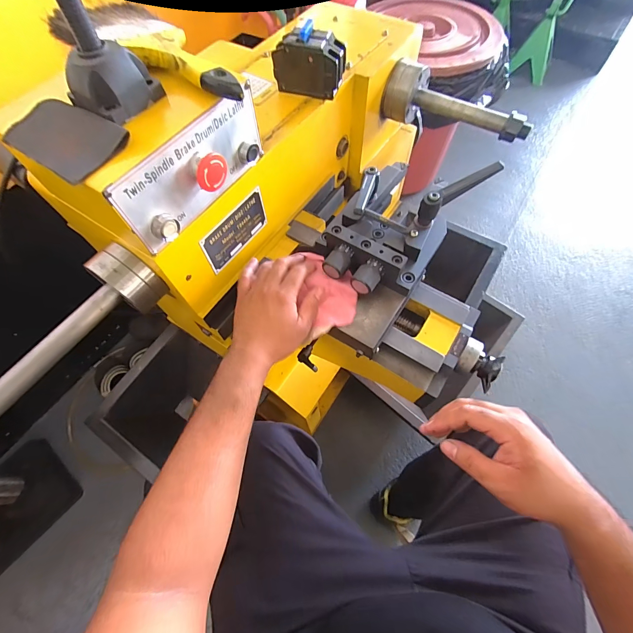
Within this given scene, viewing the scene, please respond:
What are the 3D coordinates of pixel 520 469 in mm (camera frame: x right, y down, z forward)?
(178, 133, 280)

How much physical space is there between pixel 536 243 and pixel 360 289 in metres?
1.20

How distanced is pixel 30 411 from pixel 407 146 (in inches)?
52.86

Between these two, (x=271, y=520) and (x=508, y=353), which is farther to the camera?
(x=508, y=353)

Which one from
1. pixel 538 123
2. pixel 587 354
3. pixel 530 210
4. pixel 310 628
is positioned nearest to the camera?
pixel 310 628

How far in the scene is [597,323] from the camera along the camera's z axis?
43.73 inches

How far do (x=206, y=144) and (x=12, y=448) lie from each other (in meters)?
1.22

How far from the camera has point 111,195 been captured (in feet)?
0.93

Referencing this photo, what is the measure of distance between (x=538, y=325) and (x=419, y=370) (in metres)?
0.94

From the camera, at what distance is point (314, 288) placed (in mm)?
422

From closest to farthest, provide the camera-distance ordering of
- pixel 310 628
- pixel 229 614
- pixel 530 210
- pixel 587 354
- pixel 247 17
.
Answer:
1. pixel 310 628
2. pixel 229 614
3. pixel 247 17
4. pixel 587 354
5. pixel 530 210

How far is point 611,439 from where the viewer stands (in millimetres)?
1034

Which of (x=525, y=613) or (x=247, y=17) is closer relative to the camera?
(x=525, y=613)

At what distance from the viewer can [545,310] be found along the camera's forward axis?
1.14m

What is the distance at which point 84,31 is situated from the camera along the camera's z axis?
28.1cm

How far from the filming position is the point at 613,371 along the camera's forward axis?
1.04 meters

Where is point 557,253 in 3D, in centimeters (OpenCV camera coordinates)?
(92.1, -24.2, 123.5)

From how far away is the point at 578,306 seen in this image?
1145mm

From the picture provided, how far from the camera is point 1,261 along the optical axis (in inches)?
31.25

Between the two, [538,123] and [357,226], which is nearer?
[357,226]

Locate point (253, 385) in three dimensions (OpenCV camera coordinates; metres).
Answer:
(-0.071, 0.077, 0.364)

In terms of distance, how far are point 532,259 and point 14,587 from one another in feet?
6.26

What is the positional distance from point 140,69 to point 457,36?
1.17 metres
